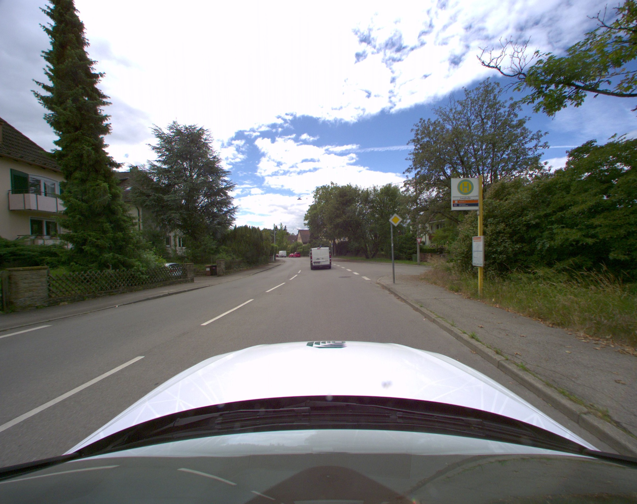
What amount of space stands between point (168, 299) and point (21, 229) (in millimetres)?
14106

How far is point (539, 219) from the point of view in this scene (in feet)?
21.6

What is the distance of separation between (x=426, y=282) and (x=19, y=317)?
13.8 metres

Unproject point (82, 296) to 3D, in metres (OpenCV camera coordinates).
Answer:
(-9.26, 1.74, 9.18)

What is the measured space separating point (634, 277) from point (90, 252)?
18.1 meters

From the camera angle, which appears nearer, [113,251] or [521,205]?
[521,205]

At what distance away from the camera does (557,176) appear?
6.33 m

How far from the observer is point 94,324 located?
6009 mm

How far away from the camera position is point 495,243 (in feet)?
24.4

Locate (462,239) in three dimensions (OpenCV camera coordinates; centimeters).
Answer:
(507, -41, 864)

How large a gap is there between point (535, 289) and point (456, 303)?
1.65 metres

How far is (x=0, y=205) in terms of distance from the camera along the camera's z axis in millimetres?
13912

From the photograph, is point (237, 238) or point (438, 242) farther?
point (237, 238)

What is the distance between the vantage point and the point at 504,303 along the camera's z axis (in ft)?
18.7

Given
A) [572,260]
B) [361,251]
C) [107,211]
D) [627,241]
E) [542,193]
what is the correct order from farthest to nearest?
[361,251]
[107,211]
[542,193]
[572,260]
[627,241]

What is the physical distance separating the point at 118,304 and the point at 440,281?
471 inches

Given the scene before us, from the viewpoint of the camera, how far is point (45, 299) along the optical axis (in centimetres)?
815

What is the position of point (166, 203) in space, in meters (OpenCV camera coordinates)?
(-15.55, -4.57, 23.73)

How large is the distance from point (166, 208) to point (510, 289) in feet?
89.4

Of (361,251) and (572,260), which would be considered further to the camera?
(361,251)

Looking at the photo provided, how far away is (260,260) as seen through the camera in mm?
27765

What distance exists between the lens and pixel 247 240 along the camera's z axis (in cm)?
2455

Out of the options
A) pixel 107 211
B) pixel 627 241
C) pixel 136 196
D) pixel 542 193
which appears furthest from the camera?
pixel 136 196
